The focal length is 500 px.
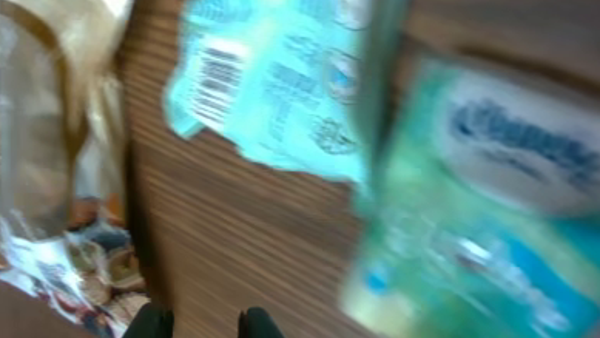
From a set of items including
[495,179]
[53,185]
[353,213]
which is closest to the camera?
[495,179]

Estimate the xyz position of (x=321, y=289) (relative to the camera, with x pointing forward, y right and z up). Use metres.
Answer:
(0.182, 0.007, -0.042)

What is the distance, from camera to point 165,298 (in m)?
0.231

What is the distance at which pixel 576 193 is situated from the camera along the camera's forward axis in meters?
0.114

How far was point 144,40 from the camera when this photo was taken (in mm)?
203

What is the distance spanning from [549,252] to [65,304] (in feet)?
0.676

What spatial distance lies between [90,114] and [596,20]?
0.178m

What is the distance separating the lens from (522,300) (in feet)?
0.397

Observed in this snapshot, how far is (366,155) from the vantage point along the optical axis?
0.142m

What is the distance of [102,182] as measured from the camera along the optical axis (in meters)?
0.207

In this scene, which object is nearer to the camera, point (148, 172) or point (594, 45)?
point (594, 45)

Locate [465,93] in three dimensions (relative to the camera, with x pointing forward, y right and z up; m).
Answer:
(0.121, 0.037, 0.018)

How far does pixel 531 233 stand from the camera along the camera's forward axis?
118 mm

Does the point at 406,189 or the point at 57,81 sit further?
the point at 57,81

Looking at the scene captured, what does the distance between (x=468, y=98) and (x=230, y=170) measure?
0.321 ft

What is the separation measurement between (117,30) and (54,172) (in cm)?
6.6

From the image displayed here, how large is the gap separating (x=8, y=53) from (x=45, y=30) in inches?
0.66

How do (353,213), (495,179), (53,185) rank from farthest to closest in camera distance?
(53,185) > (353,213) > (495,179)

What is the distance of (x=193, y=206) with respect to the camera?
0.681ft

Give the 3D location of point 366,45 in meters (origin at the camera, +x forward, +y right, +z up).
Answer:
(0.128, 0.016, 0.031)

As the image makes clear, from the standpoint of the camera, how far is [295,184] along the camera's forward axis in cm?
17.8

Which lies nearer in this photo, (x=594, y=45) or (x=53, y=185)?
(x=594, y=45)

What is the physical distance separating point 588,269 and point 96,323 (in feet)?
0.645
